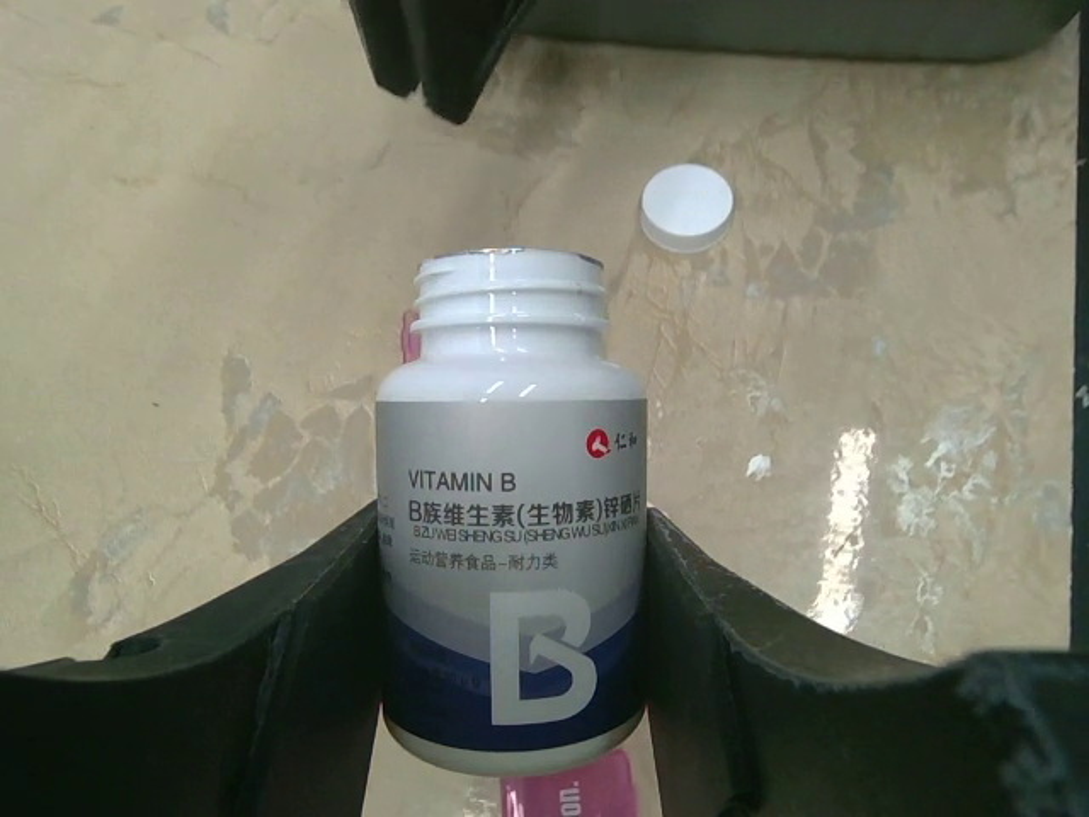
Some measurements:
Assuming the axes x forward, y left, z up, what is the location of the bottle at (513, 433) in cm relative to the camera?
[10.5, 0.7, -0.3]

